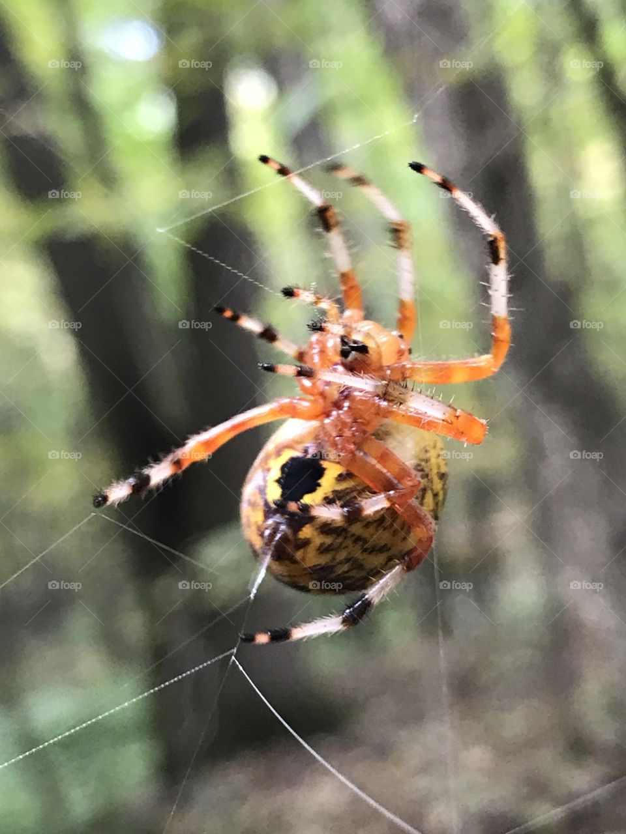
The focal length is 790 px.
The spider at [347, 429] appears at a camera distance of 50 millimeters.
